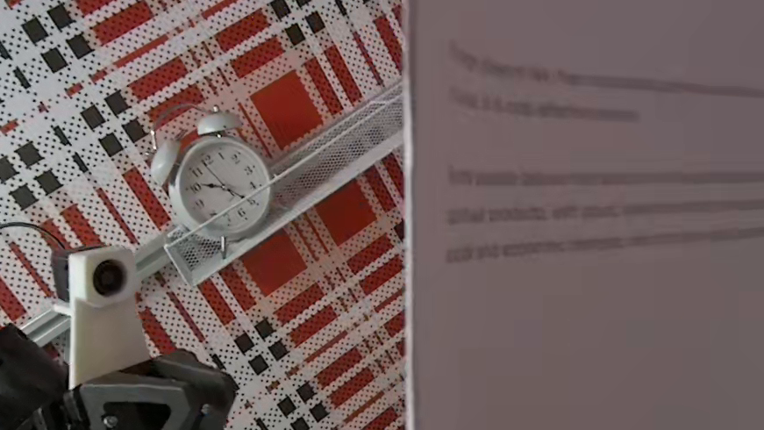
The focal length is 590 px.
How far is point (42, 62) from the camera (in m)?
0.670
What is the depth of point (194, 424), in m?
0.341
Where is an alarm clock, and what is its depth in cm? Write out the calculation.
Pixel: (217, 180)
Endpoints: (171, 206), (260, 154)
Size in pixels = √((260 − 171)² + (206 − 154)²) = 103 px
True size ≈ 11.1 cm
Distance = focal length × true size / size in pixels = 590 × 11.1 / 103 = 63.6 cm
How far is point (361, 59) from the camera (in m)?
0.794
